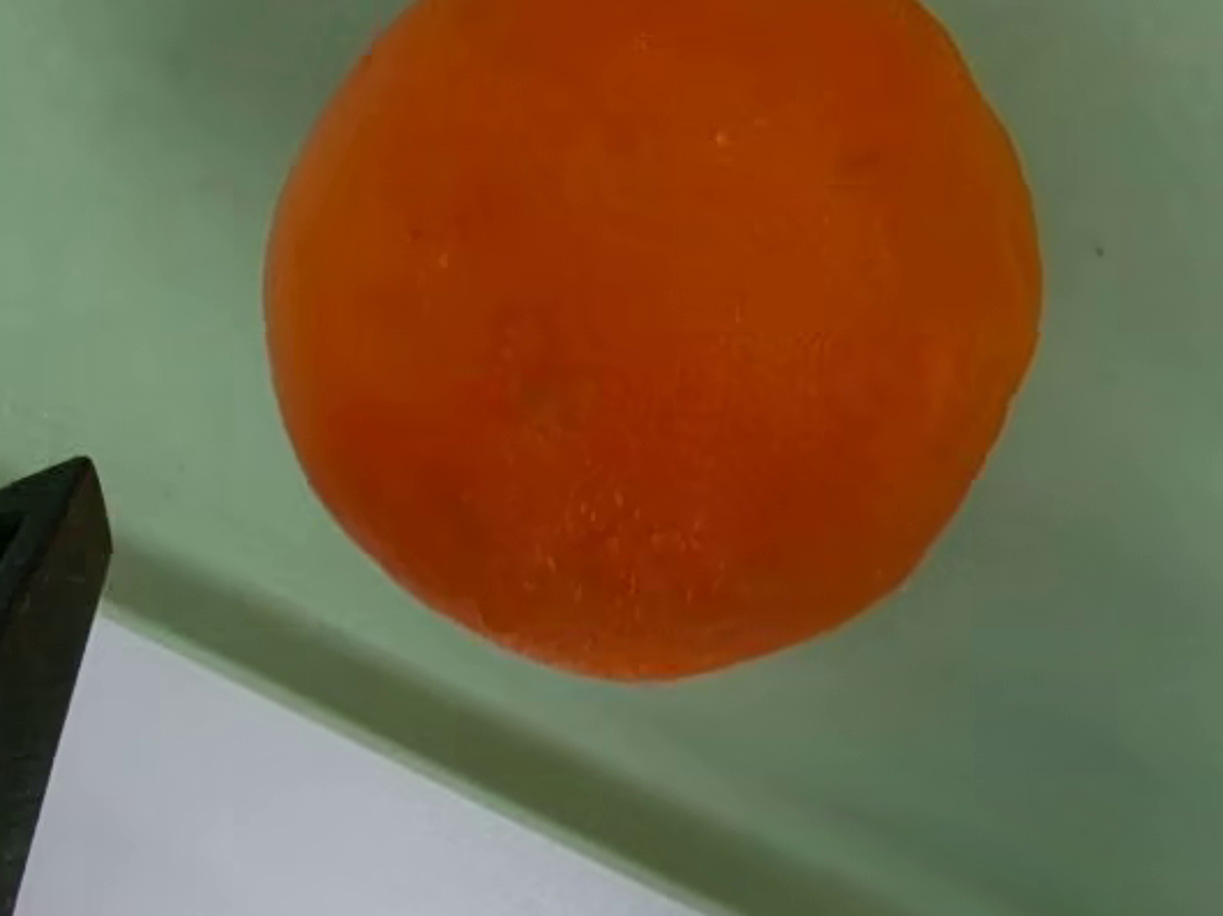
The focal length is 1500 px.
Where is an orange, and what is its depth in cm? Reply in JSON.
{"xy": [656, 257], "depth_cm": 11.7}
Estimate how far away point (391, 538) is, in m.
0.14
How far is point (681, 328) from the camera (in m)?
0.12
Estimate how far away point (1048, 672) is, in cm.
19.3
